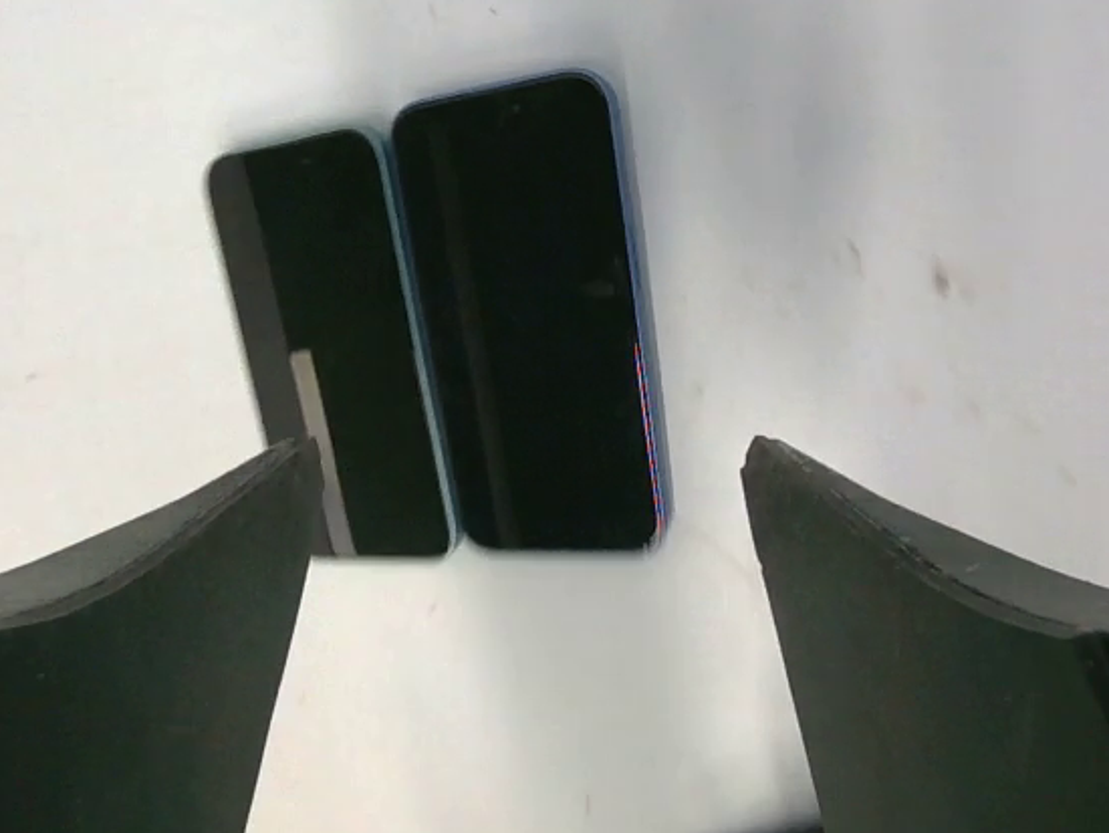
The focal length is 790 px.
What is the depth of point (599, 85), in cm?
21.3
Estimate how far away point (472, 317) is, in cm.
24.2
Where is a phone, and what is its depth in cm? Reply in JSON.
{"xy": [517, 216], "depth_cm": 23.0}
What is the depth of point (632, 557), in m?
0.251
